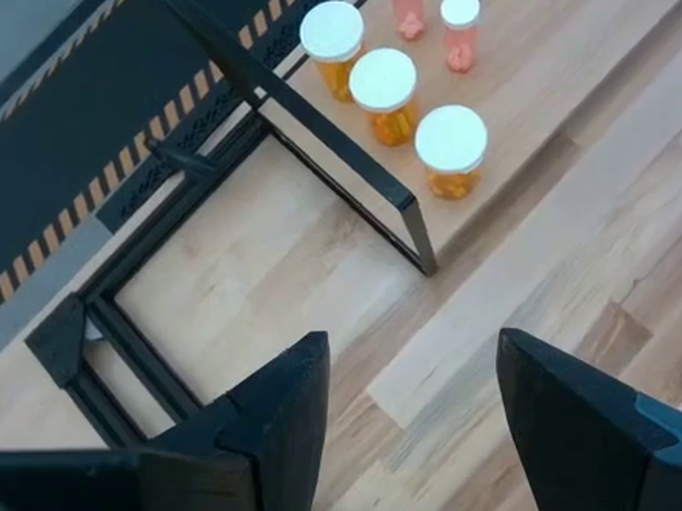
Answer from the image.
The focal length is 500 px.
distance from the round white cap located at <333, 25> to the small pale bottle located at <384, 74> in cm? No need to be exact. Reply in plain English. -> Measured in 3D, the distance from the round white cap located at <333, 25> to the small pale bottle located at <384, 74> is 5 cm.
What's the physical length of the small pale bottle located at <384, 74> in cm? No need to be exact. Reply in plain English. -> The physical length of the small pale bottle located at <384, 74> comes to roughly 7 cm.
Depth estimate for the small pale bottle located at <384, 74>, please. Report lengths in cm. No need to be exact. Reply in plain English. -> The small pale bottle located at <384, 74> lies at roughly 33 cm from the camera.
